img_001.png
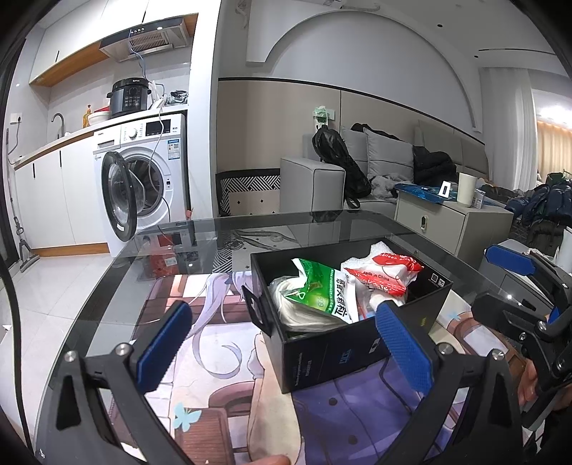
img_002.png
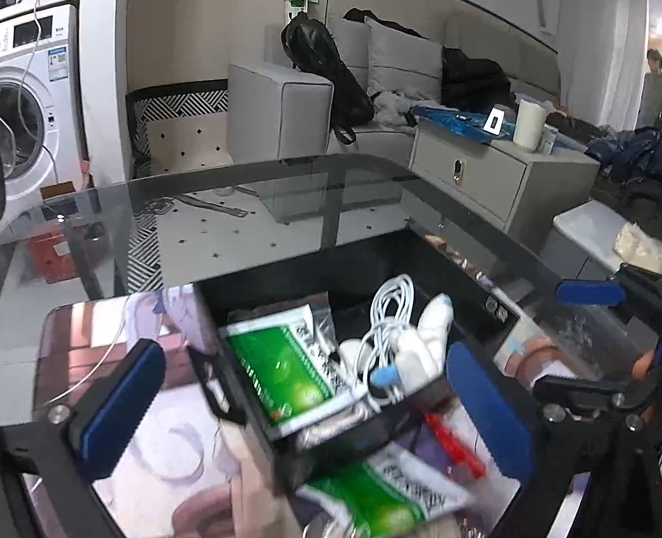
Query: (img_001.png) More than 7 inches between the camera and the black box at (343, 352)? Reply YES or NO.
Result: NO.
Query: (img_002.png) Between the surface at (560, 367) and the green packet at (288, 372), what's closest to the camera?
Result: green packet at (288, 372)
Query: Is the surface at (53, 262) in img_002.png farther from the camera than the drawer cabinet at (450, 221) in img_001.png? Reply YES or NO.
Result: NO.
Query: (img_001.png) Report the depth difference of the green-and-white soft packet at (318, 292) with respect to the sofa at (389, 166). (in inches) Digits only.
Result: -48.8
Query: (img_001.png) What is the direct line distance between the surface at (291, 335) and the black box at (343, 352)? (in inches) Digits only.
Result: 1.9
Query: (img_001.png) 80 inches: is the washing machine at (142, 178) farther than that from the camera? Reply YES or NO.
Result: NO.
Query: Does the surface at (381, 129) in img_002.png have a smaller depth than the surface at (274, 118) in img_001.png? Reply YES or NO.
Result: YES.
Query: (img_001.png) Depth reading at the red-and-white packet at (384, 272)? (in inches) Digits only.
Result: 7.1
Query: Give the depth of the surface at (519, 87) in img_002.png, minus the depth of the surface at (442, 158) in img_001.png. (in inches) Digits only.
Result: 36.5
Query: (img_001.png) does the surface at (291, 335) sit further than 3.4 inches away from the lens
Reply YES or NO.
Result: YES.
